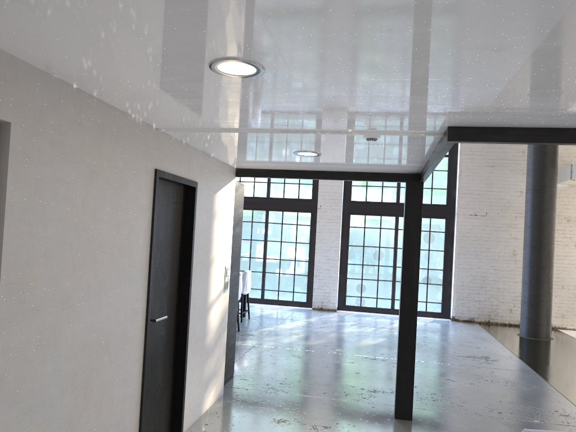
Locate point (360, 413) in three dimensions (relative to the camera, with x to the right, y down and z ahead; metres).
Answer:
(0.68, 1.78, 4.67)

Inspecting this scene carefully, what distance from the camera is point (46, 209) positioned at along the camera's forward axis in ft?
7.33

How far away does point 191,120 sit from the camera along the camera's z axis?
118 inches

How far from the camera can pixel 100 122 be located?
2.63 m

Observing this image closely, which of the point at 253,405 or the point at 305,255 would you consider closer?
the point at 253,405

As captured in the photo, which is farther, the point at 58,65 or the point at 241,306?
the point at 241,306

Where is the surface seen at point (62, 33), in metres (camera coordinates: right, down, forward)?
(-0.78, -0.66, 1.73)

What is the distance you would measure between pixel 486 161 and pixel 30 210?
10.2 meters

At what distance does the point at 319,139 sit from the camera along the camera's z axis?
3360mm

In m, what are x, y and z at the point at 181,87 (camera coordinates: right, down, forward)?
(-0.49, -0.63, 2.31)

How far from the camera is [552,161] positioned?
914 cm

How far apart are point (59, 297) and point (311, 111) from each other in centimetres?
154

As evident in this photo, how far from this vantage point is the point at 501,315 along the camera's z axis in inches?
414

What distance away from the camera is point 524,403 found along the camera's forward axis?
525 centimetres

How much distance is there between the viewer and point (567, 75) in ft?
6.15

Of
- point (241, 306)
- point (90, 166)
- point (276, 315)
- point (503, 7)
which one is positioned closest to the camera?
point (503, 7)

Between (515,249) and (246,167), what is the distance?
7668mm

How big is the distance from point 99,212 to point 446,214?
31.3 feet

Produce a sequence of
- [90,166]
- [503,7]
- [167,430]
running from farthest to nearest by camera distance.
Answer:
[167,430] → [90,166] → [503,7]

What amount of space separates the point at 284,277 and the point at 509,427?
7.49 metres

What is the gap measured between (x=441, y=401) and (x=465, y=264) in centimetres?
601

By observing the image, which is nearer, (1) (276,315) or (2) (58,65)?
(2) (58,65)

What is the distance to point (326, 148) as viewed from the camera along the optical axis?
12.0 feet
